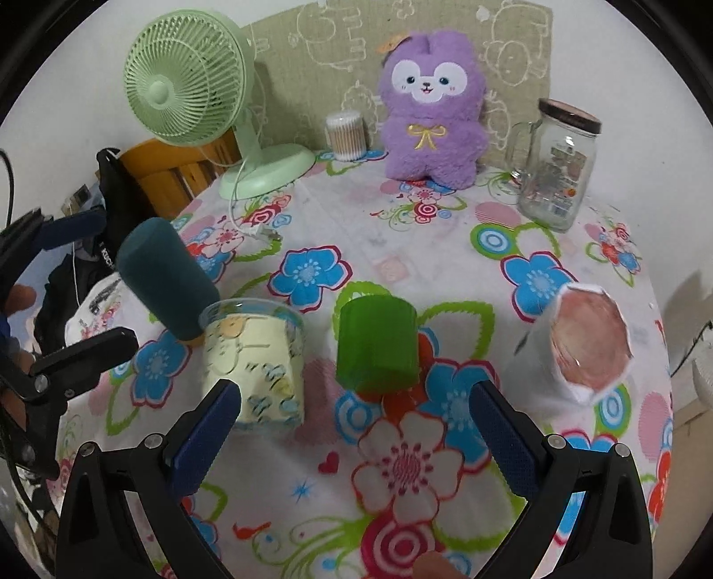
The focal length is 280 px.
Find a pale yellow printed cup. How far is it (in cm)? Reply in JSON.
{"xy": [256, 363], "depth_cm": 13.5}
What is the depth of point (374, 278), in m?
0.235
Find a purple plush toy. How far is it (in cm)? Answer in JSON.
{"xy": [435, 107], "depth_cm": 23.9}
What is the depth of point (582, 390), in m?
0.093
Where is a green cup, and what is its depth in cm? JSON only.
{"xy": [377, 345], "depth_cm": 14.5}
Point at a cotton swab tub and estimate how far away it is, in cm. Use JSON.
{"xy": [346, 136], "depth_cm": 35.8}
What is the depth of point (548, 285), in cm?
20.4
